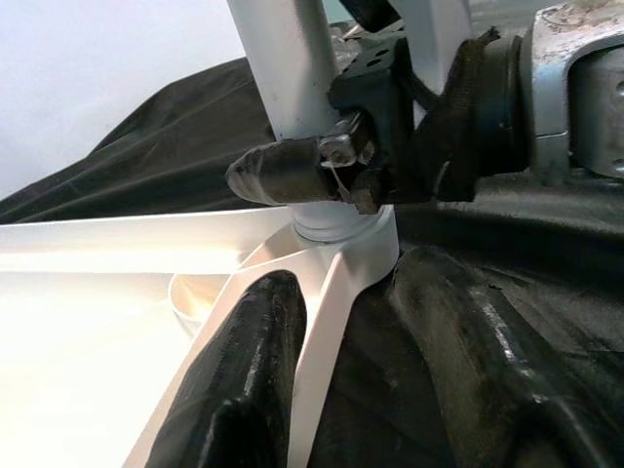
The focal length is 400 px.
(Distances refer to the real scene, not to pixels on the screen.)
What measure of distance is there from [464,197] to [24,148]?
0.569 metres

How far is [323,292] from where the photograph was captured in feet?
0.602

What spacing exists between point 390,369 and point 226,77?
18.63 inches

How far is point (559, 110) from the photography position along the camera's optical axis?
0.385ft

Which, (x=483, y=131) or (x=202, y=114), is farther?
(x=202, y=114)

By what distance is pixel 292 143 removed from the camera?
16.1 centimetres

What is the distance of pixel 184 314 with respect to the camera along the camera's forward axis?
0.226m

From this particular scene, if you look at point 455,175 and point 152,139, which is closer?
point 455,175

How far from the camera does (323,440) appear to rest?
0.562 ft

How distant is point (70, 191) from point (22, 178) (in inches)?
5.96

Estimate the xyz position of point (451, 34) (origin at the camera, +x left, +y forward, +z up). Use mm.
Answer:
(-44, 127, 64)

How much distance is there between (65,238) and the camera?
0.301 meters

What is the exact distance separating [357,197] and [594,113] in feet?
0.256

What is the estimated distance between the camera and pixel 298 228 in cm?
21.9

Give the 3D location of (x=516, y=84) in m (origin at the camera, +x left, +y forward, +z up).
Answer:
(-0.062, 0.123, 0.046)

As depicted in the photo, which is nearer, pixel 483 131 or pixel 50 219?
pixel 483 131

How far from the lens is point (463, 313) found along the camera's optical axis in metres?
0.070

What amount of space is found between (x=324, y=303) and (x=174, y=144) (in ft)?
1.064

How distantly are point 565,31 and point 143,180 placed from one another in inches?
14.06

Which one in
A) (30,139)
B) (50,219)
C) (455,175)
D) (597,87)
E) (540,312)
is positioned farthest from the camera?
(30,139)

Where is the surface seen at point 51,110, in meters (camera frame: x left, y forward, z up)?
(0.346, 0.518, 0.162)

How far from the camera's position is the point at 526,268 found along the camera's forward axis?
205 millimetres

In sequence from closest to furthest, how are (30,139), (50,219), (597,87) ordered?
1. (597,87)
2. (50,219)
3. (30,139)
